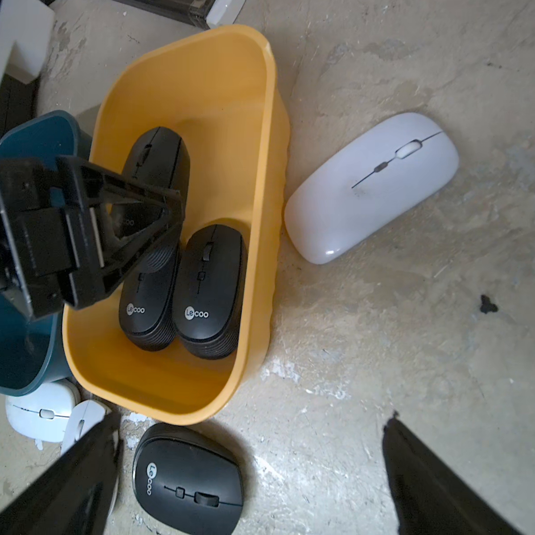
<question>Which way should you move, and how far in each direction, so you point directly at the black mouse at (188, 489)?</question>
<answer>4.0 centimeters left / 13.9 centimeters down</answer>
<question>Please tell me the depth of the black mouse at (188, 489) as seen from the camera.</question>
<answer>21.3 centimeters</answer>
<question>In camera terms, does the TCP go up or down to point at the matte white mouse at (399, 162)?</question>
<answer>Up</answer>
<question>distance from fingertips to the yellow bin at (200, 88)?</question>
<answer>25.8 centimeters</answer>
<question>Which way must you shift to be aligned with the matte white mouse at (399, 162): left or right?</question>
<answer>Right</answer>
